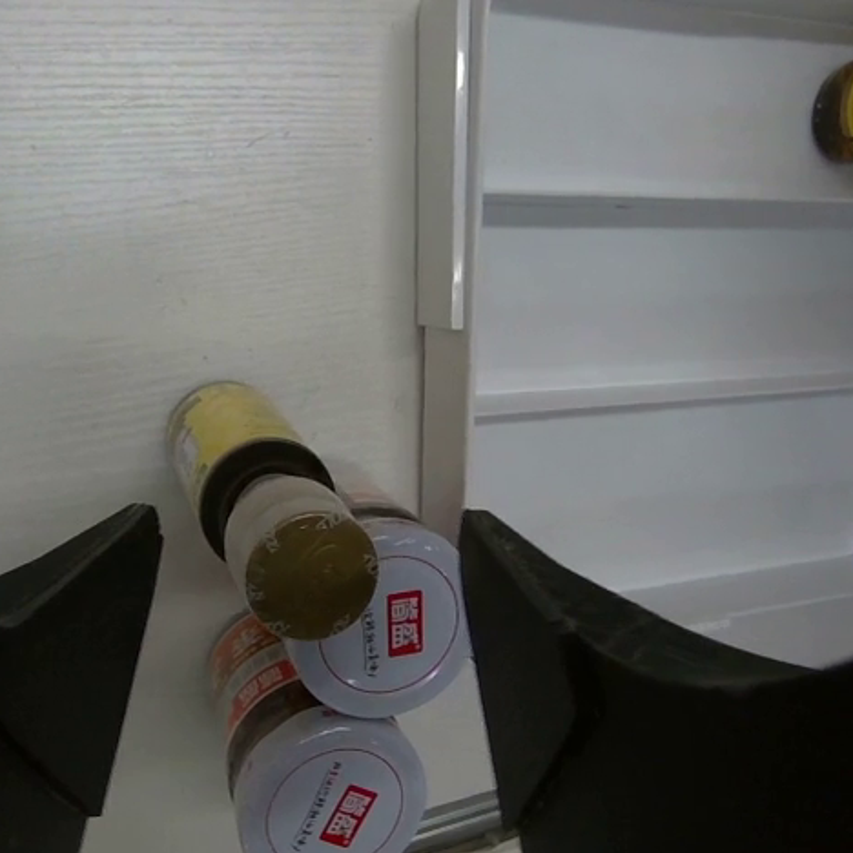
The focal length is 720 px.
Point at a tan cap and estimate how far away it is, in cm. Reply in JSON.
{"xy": [301, 560], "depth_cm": 14.0}
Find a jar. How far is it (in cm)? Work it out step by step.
Location: (327, 782)
Endpoints: (228, 759), (397, 729)
Apparent size = sqrt((397 - 228)**2 + (759 - 729)**2) = 172 px
Real size ~ 5.5 cm
Distance from the camera = focal length * real size / apparent size = 720 * 5.5 / 172 = 23.0 cm
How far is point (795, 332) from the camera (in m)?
0.344
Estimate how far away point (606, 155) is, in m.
0.297
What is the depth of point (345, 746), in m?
0.217
